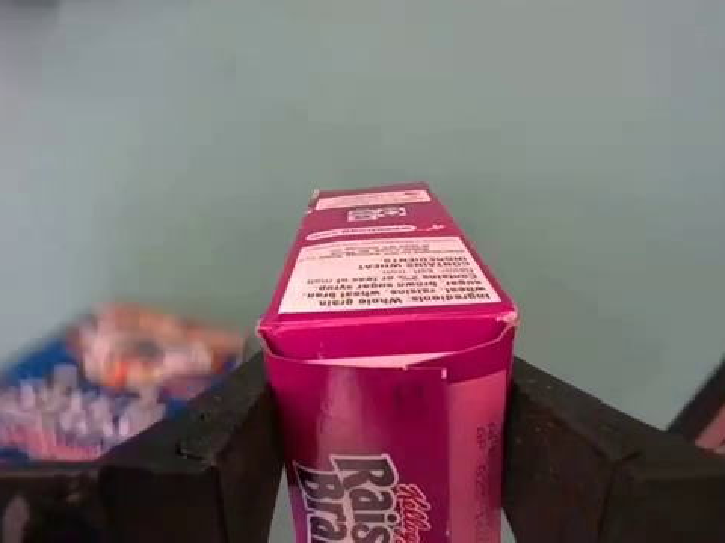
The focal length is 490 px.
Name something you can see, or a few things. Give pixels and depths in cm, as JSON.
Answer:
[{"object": "pink cardboard cereal box", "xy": [388, 362], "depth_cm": 7.7}]

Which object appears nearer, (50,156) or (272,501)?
(272,501)

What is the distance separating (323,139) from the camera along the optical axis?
0.703ft

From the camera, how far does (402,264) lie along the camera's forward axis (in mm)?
97

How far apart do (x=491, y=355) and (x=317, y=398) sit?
2.8 centimetres

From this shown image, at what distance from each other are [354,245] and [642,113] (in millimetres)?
172

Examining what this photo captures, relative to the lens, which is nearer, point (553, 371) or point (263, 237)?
point (263, 237)

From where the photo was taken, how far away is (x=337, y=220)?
13.2 cm

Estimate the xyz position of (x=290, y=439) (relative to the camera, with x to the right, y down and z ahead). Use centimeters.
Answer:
(-1.2, 2.9, 8.3)

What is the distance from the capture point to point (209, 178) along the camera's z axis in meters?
0.217

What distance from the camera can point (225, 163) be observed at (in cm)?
21.5

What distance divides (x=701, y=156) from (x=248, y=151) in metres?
0.199

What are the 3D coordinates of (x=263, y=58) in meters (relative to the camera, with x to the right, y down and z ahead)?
(-0.042, -0.090, 0.205)

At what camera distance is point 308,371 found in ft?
0.254

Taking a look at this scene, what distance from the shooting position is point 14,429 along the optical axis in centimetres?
13.3

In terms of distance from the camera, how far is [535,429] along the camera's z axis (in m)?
0.077

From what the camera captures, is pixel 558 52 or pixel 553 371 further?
pixel 553 371

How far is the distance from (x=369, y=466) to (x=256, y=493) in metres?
0.019
